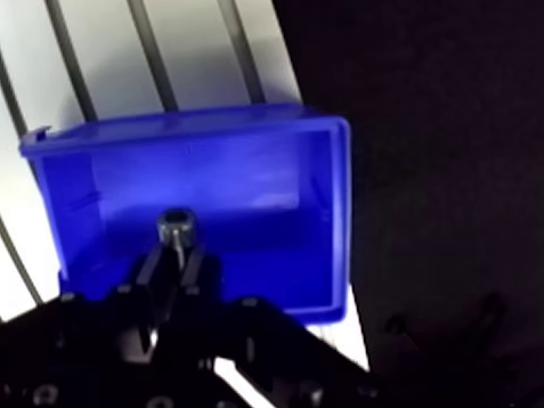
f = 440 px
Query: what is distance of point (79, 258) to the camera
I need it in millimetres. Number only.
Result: 251
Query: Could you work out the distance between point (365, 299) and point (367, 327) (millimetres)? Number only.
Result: 118
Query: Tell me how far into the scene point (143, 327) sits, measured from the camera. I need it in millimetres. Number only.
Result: 126
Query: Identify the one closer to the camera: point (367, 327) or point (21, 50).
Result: point (21, 50)
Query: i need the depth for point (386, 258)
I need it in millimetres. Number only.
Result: 1328
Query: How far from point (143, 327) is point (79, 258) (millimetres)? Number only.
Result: 148
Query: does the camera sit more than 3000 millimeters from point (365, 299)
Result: nope
